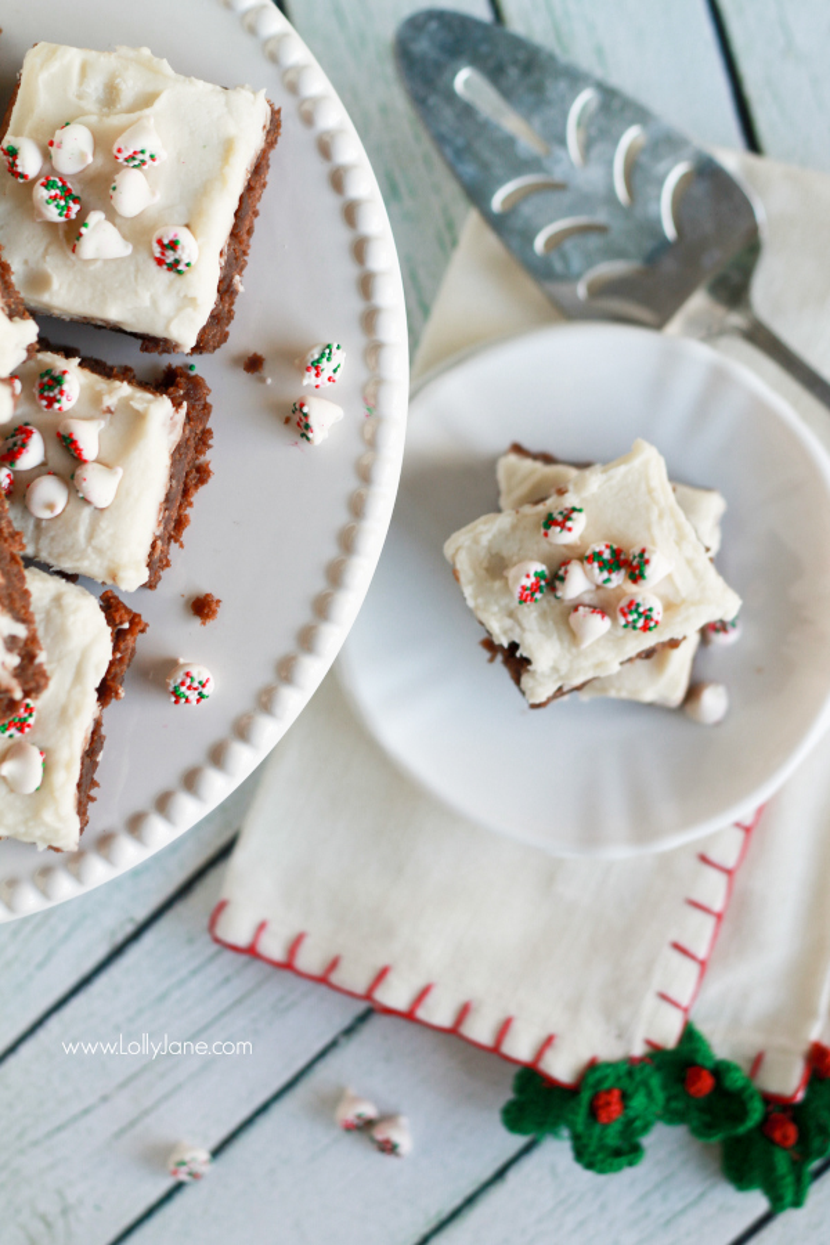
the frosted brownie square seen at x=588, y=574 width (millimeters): 53
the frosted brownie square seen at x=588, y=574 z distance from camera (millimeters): 291
